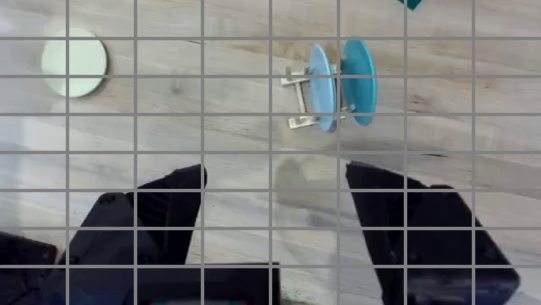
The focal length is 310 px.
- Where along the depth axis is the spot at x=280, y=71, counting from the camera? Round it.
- 49 cm.
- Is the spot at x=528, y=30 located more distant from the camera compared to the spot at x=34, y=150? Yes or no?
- No.
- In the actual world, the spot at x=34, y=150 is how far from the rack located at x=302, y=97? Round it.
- About 46 cm, straight-line.
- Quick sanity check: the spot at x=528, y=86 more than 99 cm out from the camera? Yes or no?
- No.
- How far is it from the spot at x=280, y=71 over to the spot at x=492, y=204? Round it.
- Looks like 37 cm.
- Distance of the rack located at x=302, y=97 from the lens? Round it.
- That's 48 cm.
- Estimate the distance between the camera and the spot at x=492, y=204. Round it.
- It's roughly 46 cm from the lens.
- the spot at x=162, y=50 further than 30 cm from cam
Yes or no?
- Yes.
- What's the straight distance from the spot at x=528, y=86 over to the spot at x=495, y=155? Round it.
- About 11 cm.
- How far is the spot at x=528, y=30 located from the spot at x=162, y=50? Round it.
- 56 cm or so.
